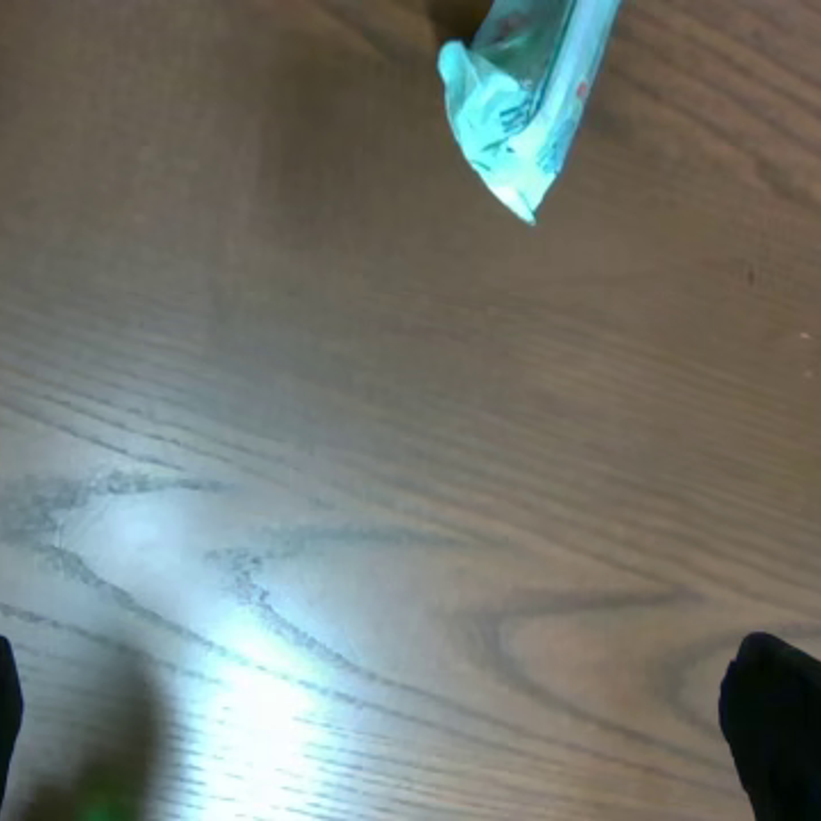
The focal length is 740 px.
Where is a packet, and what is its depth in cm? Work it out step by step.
Location: (523, 76)
Edge pixels: (438, 62), (580, 114)
Apparent span = sqrt((580 - 438)^2 + (114 - 62)^2) = 151 px
Actual span: about 5.6 cm
Distance = focal length * actual span / apparent span = 740 * 5.6 / 151 = 27.4 cm
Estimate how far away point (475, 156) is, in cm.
28.0
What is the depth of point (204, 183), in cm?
28.8
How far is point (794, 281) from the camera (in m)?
0.325
